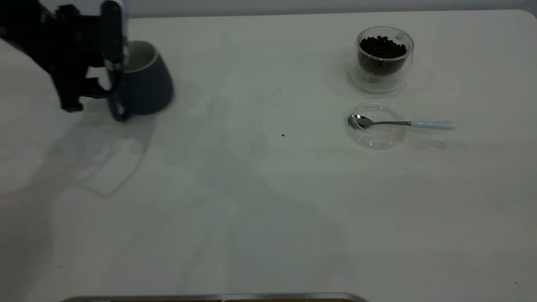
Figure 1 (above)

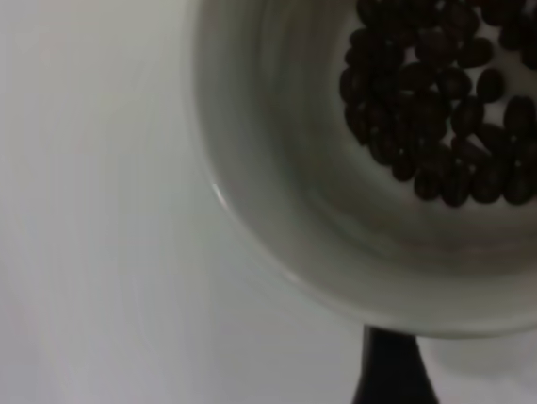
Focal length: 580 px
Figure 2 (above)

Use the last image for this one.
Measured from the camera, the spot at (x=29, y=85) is 278 mm away.
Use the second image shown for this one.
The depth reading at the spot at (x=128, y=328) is 283 mm.
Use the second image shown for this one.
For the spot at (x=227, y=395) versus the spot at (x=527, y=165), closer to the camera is the spot at (x=527, y=165).
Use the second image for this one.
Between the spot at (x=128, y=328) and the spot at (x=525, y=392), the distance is 180 mm.
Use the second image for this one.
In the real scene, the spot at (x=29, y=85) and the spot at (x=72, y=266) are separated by 90 mm, point to point.
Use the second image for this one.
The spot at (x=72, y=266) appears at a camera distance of 293 mm.
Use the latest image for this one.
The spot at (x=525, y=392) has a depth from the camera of 184 mm.
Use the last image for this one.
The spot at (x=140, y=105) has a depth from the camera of 247 mm.
